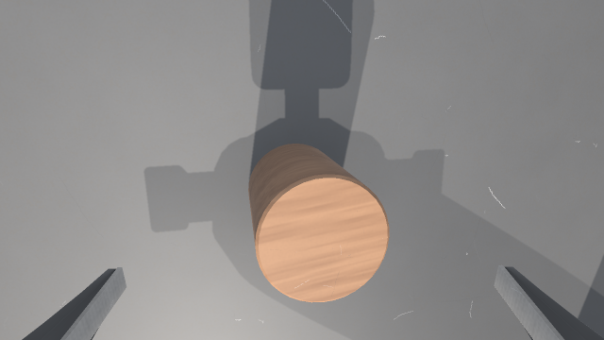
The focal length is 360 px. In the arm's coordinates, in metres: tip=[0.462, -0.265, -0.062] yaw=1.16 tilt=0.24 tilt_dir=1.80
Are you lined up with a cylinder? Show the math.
Cylinder: pixel (314, 225)
Spot straight below the gripper: (296, 244)
Error right in the picture ≈ 0.006 m
Error up in the picture ≈ 0.007 m
Picture right, in the arm's axes = (cos(yaw), sin(yaw)) = (cos(1.16), sin(1.16)) = (0.399, 0.917)
Picture up, in the arm's axes = (-sin(yaw), cos(yaw)) = (-0.917, 0.399)
Move = error right × picture right + error up × picture up = 0.006 × (0.399, 0.917) + 0.007 × (-0.917, 0.399) = (-0.004, 0.008) m
New position = tip + move = (0.462, -0.265) + (-0.004, 0.008) = (0.458, -0.257) m
Distance to move = √((-0.004)² + 0.008²) = 0.009 m
Lined up (within 0.02 m)? 0.009 < 0.02, so yes
